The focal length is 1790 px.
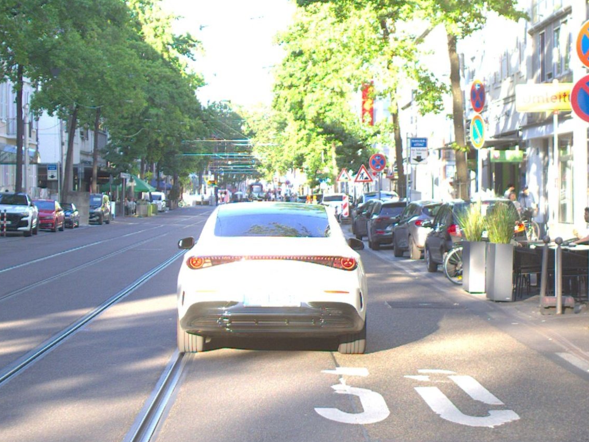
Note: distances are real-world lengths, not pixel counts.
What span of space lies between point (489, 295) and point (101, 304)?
577cm

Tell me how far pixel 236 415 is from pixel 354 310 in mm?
3879

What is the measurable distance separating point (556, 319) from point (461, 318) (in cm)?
118

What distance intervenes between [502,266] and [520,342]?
32.5ft

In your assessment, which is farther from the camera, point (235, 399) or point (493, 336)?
point (493, 336)

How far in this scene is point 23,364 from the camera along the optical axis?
53.0 feet

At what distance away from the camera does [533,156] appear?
6415cm

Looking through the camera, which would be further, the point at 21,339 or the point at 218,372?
the point at 21,339

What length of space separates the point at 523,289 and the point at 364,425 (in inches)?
543

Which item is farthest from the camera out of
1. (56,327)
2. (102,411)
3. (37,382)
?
(56,327)

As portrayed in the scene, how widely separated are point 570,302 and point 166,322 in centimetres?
531

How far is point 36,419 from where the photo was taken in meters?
12.3

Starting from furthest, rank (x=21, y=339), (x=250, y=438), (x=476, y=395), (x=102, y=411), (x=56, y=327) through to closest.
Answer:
(x=56, y=327)
(x=21, y=339)
(x=476, y=395)
(x=102, y=411)
(x=250, y=438)

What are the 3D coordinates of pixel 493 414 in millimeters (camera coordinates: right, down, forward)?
(1399, 1353, 12654)

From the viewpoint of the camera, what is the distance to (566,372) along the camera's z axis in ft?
51.7

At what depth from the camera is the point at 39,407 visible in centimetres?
1298

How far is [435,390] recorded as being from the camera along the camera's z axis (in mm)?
14168

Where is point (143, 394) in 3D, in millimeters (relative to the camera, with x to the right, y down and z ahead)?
(-1172, 1332, 13842)

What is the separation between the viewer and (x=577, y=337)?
62.4ft

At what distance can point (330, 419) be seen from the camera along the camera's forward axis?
12123 mm

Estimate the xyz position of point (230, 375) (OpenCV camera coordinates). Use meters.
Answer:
(-0.54, 1.30, 15.13)

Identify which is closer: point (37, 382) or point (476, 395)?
point (476, 395)

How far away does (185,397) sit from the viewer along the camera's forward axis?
13.7 m
